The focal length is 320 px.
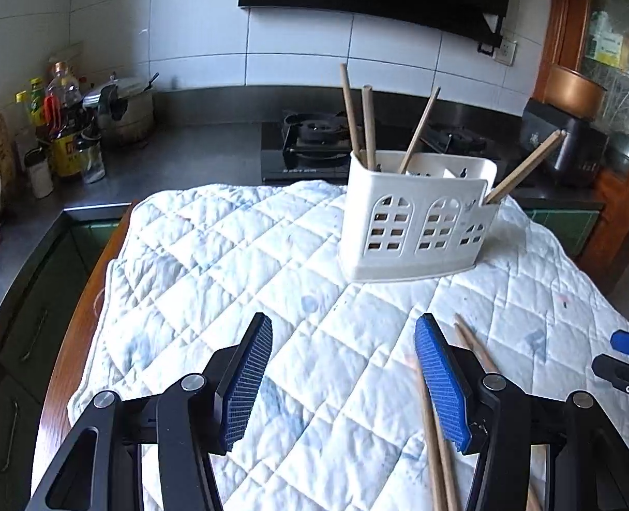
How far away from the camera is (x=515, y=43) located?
2.825 ft

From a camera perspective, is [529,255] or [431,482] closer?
[431,482]

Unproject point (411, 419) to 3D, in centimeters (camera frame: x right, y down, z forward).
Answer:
(8.1, 14.4, 24.3)

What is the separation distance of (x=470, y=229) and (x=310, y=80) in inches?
31.85

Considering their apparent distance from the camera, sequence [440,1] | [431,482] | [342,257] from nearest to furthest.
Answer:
[431,482]
[342,257]
[440,1]

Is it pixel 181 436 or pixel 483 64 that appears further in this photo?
pixel 483 64

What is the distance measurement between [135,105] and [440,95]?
1025 mm

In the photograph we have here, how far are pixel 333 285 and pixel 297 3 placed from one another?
32.46 inches

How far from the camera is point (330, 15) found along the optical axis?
31.08 inches

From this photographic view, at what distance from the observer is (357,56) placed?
2.923 ft

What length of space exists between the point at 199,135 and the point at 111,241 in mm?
521

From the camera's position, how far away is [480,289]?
0.377 m

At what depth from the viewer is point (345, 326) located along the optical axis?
32.5 cm

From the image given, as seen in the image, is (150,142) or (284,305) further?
(150,142)

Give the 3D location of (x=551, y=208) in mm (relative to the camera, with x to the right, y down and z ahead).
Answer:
(668, -126, 717)

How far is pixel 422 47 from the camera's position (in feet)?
2.894

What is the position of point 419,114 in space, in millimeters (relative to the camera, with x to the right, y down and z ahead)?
(367, -504, 1014)

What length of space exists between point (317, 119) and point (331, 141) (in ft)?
0.423

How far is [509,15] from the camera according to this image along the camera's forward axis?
78.8cm

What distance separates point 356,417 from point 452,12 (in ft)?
3.712

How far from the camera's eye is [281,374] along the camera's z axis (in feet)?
0.911

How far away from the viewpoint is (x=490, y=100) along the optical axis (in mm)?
1025

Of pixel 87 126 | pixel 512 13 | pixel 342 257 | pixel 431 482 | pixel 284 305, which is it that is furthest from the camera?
pixel 512 13
